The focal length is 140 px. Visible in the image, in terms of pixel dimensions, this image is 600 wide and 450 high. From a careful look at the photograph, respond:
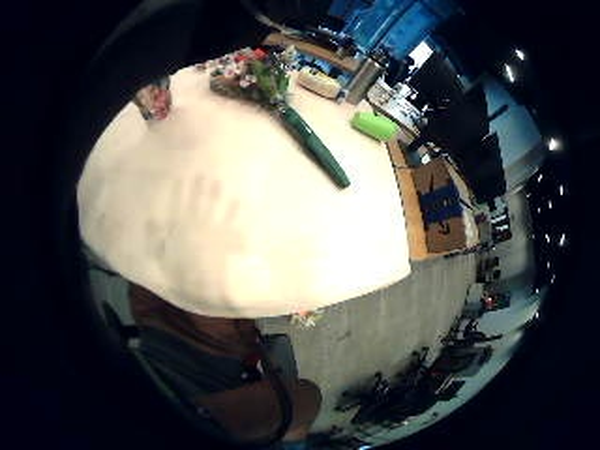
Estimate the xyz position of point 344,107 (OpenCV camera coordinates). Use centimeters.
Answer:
(13.6, -32.1, 41.1)

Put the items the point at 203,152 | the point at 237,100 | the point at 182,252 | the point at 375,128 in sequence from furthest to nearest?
the point at 375,128 → the point at 237,100 → the point at 203,152 → the point at 182,252

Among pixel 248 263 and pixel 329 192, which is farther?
pixel 329 192

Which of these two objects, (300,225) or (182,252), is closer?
(182,252)

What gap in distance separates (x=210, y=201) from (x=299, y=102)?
32.6 cm

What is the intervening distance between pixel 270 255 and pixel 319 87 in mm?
460

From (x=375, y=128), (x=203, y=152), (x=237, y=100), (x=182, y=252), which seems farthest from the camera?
(x=375, y=128)

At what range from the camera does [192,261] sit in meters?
0.131

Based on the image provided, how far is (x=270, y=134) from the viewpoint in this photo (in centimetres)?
25.0

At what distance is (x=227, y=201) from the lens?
0.175m

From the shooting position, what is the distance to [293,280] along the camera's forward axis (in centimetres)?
17.2

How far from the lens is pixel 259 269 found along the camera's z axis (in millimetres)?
161

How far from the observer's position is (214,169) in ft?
0.600

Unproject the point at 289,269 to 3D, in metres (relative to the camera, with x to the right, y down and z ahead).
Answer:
(-0.017, 0.082, 0.175)

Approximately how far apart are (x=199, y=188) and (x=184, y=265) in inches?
3.87

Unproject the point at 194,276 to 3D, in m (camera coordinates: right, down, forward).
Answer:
(-0.121, 0.080, 0.125)

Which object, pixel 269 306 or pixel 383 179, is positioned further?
pixel 383 179

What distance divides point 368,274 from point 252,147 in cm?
29.2

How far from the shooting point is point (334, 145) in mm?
306

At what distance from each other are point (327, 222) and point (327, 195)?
4.7cm

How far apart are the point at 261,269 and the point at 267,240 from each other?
0.117 feet

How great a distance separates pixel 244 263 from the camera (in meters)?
0.156

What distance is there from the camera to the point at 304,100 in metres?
0.342
